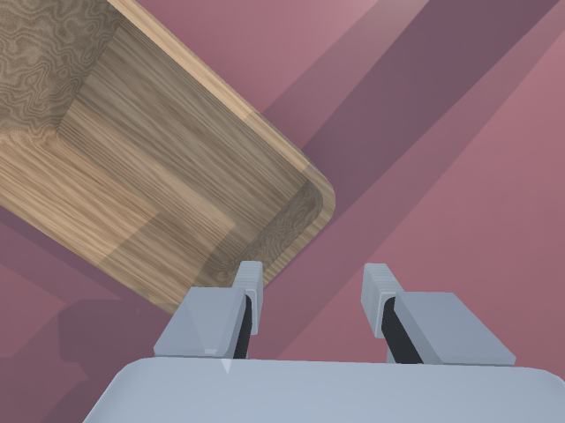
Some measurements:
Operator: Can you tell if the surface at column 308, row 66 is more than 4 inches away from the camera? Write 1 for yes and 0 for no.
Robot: 1
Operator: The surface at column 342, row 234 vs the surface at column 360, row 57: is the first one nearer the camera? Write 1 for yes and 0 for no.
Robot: 0
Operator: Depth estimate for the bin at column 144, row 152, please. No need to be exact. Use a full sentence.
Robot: The camera sees the bin at column 144, row 152 at a depth of 9 inches.
